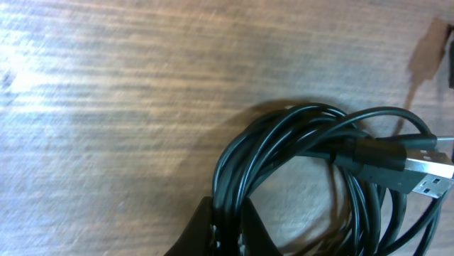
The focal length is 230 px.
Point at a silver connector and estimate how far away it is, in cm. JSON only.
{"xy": [430, 163], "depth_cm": 8.9}
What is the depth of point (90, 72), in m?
0.085
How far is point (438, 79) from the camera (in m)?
0.124
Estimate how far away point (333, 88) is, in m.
0.110
